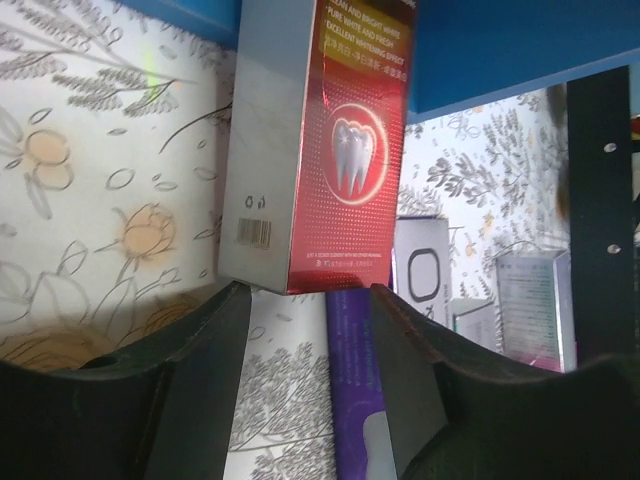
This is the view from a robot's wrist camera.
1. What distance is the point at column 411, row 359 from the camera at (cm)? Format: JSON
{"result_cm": 8.4}
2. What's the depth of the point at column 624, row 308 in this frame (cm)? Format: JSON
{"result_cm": 34.4}
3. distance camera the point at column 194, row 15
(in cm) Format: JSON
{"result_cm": 13.6}
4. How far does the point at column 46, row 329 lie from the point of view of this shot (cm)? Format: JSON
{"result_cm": 11.3}
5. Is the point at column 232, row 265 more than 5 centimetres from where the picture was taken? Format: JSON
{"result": true}
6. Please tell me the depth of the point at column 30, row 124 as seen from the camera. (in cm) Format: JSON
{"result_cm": 11.2}
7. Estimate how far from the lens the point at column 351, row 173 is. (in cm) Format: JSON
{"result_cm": 13.2}
